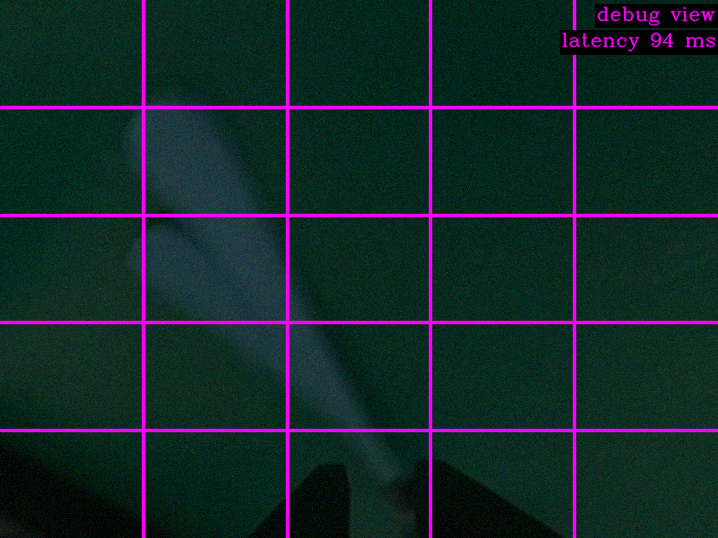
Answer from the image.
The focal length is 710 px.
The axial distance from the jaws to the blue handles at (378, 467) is 0.07 meters.
